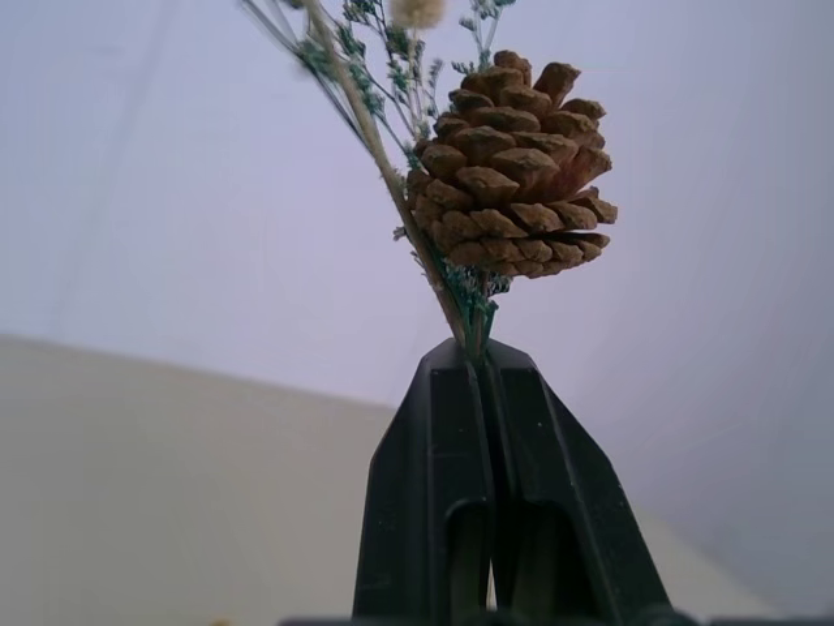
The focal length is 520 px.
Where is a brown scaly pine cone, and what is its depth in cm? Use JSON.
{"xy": [504, 205], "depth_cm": 8.8}
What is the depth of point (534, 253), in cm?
8.5
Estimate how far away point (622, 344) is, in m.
0.816
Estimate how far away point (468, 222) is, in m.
0.087
